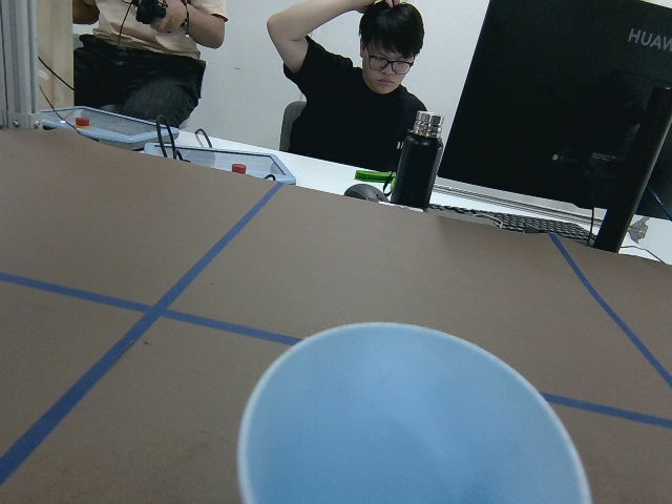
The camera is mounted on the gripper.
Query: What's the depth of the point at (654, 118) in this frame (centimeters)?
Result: 69.4 cm
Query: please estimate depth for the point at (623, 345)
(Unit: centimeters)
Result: 43.6 cm
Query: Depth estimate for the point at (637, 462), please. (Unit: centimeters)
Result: 29.6 cm
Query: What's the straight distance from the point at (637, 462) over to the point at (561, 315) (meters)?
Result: 0.189 m
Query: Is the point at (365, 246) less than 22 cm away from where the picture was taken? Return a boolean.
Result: false
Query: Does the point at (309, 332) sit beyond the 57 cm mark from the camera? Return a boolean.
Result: false
